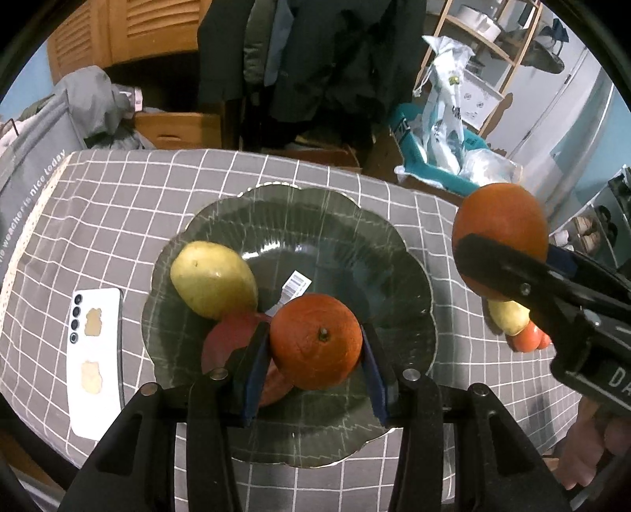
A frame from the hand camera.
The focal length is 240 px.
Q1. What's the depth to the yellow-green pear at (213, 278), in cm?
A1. 16.7 centimetres.

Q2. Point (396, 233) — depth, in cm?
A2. 21.6 centimetres.

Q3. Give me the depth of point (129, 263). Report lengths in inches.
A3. 8.2 inches.

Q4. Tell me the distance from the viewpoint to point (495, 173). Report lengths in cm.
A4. 46.2 centimetres.

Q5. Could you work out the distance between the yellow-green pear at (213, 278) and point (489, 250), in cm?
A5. 16.9 centimetres.

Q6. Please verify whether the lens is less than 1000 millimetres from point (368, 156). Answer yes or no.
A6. Yes.

